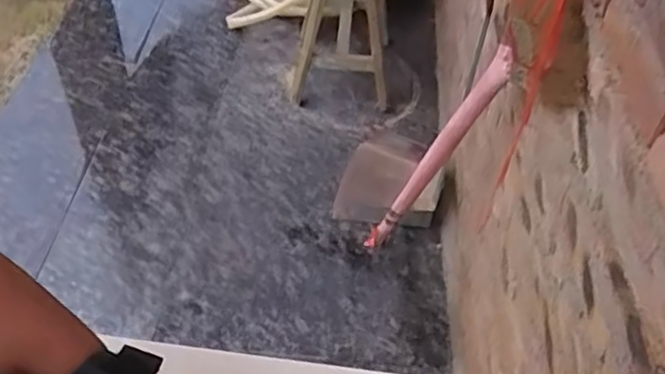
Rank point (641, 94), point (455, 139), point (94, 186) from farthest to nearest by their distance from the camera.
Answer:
1. point (94, 186)
2. point (455, 139)
3. point (641, 94)

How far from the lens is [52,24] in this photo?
197.2cm

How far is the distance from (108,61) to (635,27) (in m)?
1.293

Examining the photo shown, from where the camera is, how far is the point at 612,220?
658mm

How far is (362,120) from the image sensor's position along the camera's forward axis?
1468mm

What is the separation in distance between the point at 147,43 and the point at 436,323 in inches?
38.26

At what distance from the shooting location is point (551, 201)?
0.834 meters

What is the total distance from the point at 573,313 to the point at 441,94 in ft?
2.514

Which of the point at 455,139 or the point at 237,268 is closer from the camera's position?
the point at 455,139

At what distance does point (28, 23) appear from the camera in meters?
1.999

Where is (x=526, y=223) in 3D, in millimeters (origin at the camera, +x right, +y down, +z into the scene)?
(258, 50, 905)

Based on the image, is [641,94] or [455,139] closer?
[641,94]

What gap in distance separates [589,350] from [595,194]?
16.0 centimetres

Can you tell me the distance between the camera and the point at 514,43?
0.860m

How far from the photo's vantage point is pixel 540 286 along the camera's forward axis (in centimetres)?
84.8

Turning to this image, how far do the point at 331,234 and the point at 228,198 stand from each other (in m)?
0.233

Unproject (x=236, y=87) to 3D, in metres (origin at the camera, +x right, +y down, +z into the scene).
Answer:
(-0.221, -0.226, 1.526)

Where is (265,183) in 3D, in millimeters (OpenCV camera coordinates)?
(-143, -7, 1417)

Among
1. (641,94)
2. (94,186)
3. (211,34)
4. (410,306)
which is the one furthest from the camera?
(211,34)

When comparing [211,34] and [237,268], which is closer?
[237,268]

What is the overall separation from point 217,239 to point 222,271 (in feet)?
0.218

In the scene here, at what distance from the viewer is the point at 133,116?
1515mm

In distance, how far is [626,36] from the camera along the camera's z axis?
0.652 m
